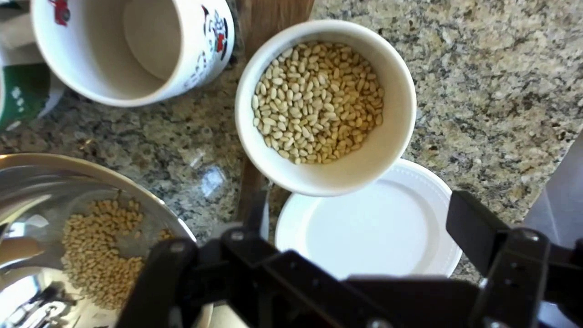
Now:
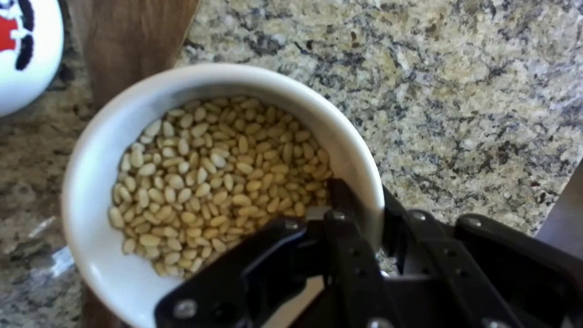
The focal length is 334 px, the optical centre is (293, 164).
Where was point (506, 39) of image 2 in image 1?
[528, 15]
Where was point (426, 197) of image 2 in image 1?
[465, 135]
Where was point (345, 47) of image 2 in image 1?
[405, 31]
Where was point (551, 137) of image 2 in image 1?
[569, 88]
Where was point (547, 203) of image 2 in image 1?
[567, 140]
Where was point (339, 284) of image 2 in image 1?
on the gripper
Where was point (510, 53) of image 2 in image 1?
[531, 26]
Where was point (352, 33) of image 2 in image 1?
[410, 21]
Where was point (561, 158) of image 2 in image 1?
[578, 104]
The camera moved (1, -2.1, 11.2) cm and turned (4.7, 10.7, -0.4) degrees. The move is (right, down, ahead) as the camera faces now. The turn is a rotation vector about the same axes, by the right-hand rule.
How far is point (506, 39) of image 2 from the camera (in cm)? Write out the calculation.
Match in image 1: (528, 15)
Lens distortion: small
Corrected for the turn = (528, 15) rotated by (-4.7, -10.7, 0.4) degrees = (440, 61)
Parallax in x = 440 - 506 = -66 px
Pixels from centre = 440 - 293 = 147 px
Depth = (focal length * move right - pixels from centre * move ahead) / parallax = (334 * 1 - 147 * 11.2) / (-66) = (334 - 1646.4) / (-66) = -1312.4 / (-66) = 19.9 cm
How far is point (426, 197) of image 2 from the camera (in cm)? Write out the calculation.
Match in image 1: (465, 135)
Lens distortion: small
Corrected for the turn = (465, 135) rotated by (-4.7, -10.7, 0.4) degrees = (392, 165)
Parallax in x = 392 - 426 = -34 px
Pixels from centre = 392 - 293 = 99 px
Depth = (focal length * move right - pixels from centre * move ahead) / parallax = (334 * 1 - 99 * 11.2) / (-34) = (334 - 1108.8) / (-34) = -774.8 / (-34) = 22.8 cm
